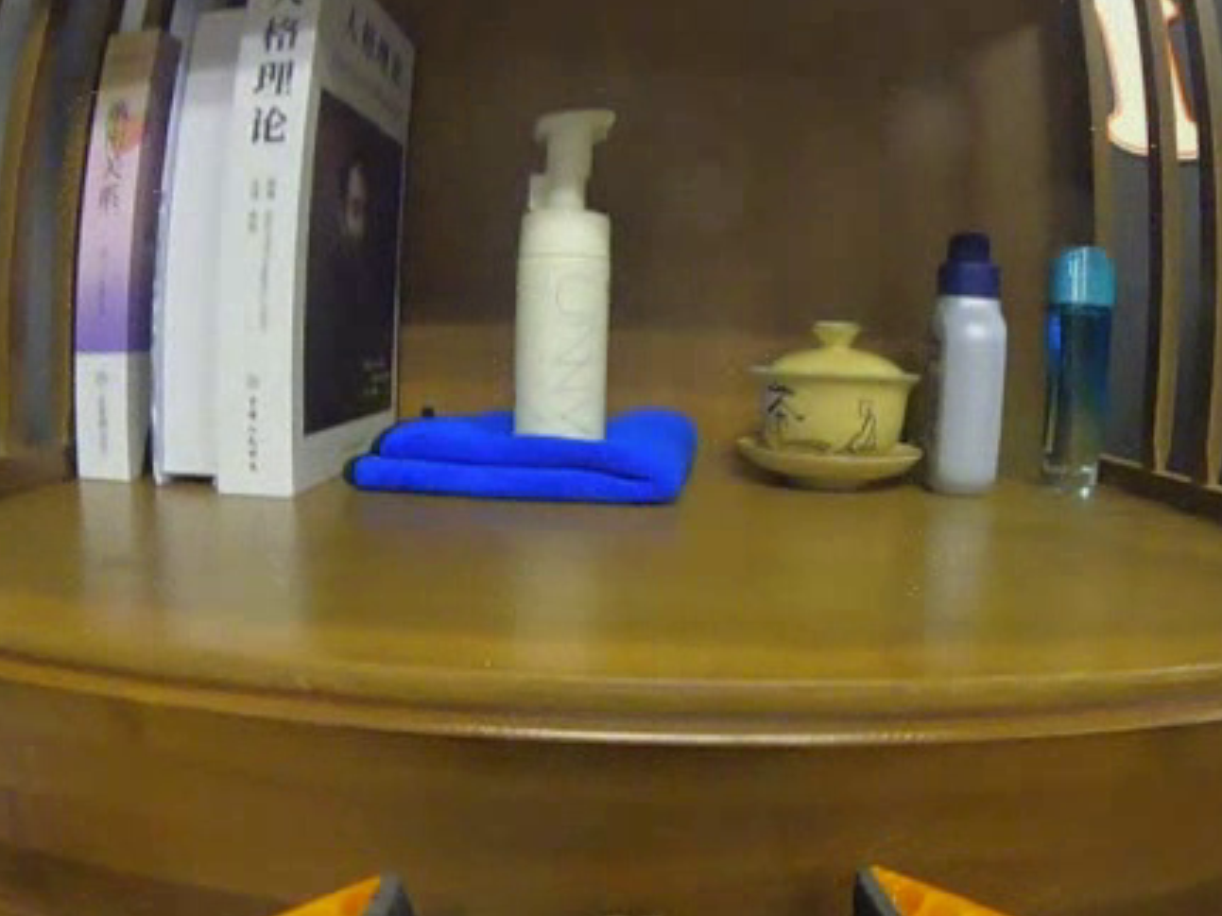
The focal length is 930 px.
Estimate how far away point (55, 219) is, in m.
0.338
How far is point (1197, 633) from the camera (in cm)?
20.7
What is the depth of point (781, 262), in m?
0.508
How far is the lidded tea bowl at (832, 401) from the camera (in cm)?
42.2
